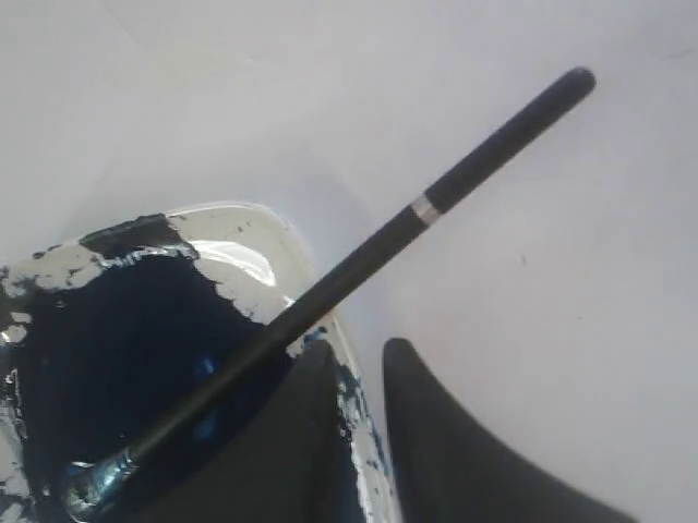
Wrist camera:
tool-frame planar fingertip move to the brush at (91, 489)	5 inches to the left, 5 inches down.
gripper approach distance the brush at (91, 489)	4 inches.
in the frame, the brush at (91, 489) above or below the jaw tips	Below.
